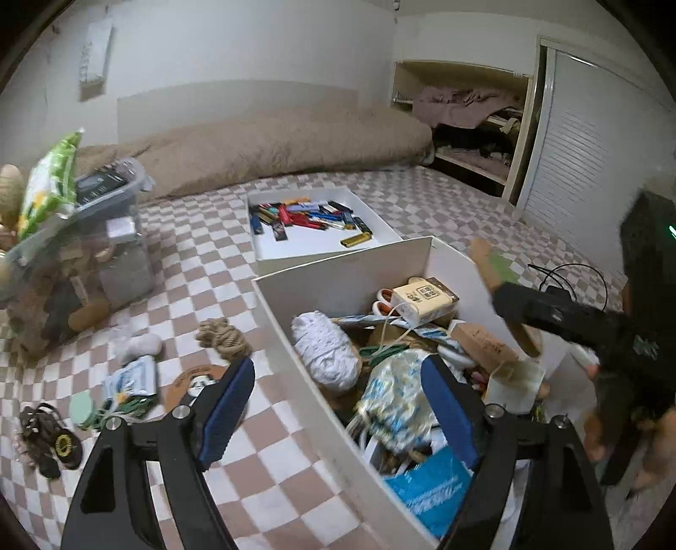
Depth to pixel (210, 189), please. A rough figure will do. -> around 28 in
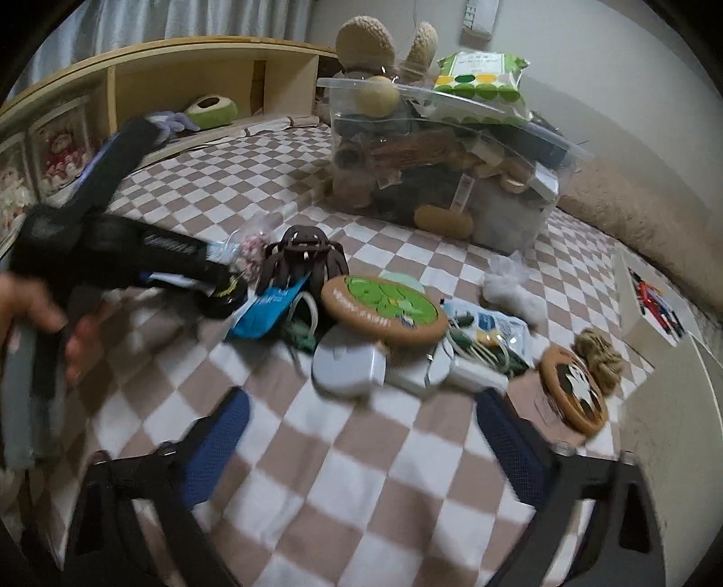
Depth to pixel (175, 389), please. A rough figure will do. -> around 6 in
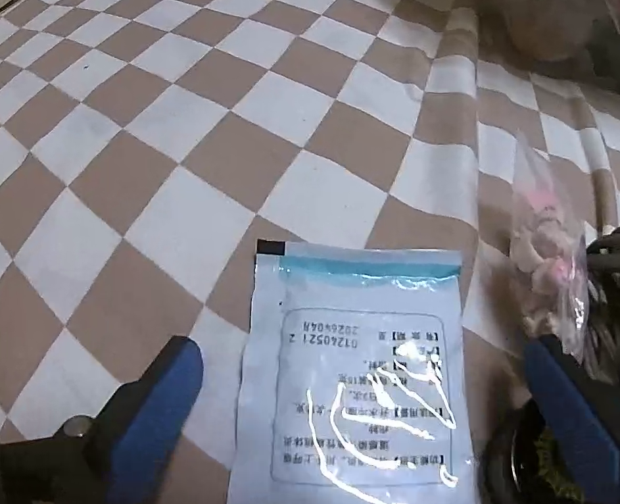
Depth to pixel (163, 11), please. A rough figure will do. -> around 9 in
